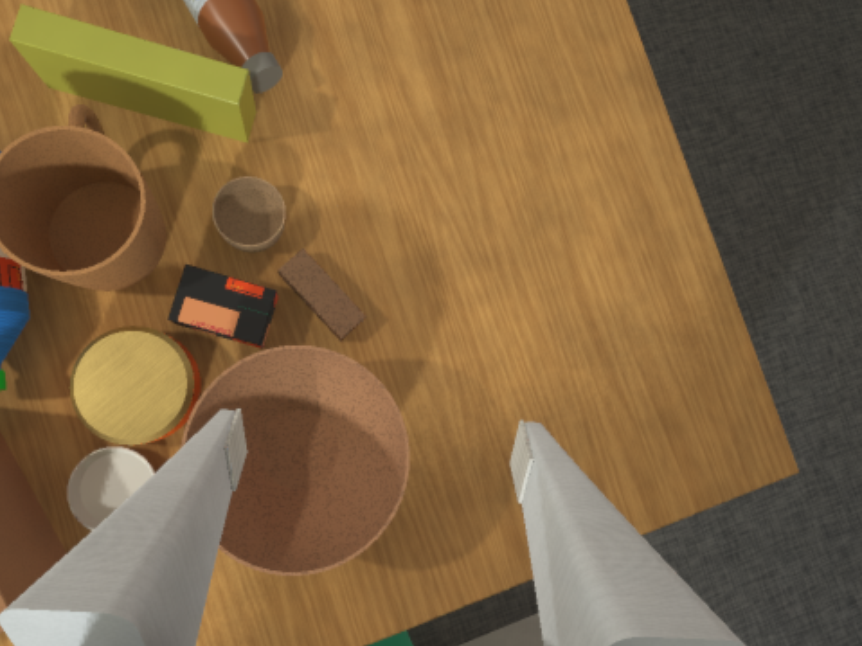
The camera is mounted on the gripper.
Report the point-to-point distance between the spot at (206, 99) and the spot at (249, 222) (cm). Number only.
9
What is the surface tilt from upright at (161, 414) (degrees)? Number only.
89
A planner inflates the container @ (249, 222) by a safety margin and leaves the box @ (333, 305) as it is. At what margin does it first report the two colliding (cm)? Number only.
2
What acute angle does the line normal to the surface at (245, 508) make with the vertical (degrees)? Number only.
52
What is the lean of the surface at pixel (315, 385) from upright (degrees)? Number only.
42
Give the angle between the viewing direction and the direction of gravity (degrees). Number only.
15
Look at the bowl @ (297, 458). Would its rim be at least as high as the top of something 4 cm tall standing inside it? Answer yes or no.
yes
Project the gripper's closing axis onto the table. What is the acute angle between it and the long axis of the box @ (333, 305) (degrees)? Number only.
44
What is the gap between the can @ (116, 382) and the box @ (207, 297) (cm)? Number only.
1
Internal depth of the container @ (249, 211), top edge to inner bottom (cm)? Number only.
2
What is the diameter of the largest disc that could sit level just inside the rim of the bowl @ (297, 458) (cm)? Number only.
14
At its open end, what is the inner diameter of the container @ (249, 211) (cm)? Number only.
5
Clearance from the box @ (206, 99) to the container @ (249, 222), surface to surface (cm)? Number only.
4
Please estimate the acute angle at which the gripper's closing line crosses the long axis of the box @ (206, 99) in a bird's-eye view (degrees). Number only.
11
